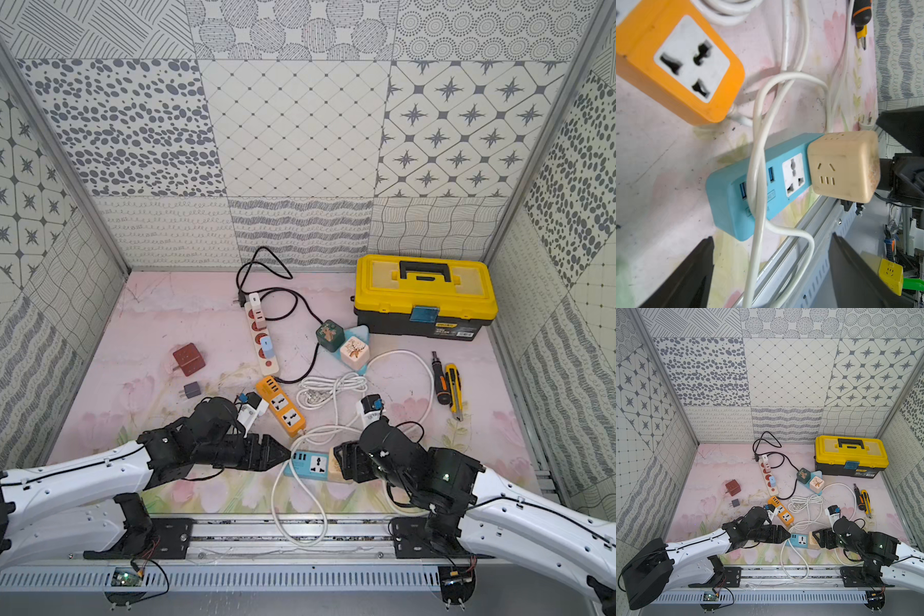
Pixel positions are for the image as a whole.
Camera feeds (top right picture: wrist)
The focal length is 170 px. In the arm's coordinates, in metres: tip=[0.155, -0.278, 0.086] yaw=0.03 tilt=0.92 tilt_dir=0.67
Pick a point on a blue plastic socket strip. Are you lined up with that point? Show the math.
Blue plastic socket strip: at (727, 197)
Spot straight below the gripper: (725, 223)
Error right in the picture ~ -0.003 m
Error up in the picture ~ 0.019 m
Picture right, in the arm's axes = (cos(yaw), sin(yaw)) = (cos(0.03), sin(0.03)) = (1.000, 0.030)
Picture up, in the arm's axes = (-sin(yaw), cos(yaw)) = (-0.030, 1.000)
Move = error right * picture right + error up * picture up = -0.003 * (1.000, 0.030) + 0.019 * (-0.030, 1.000) = (-0.004, 0.019) m
New position = tip + move = (0.155, -0.278) + (-0.004, 0.019) = (0.151, -0.259) m
Distance to move = sqrt((-0.004)**2 + 0.019**2) = 0.019 m
Lined up (within 0.02 m)? 0.019 < 0.02, so yes
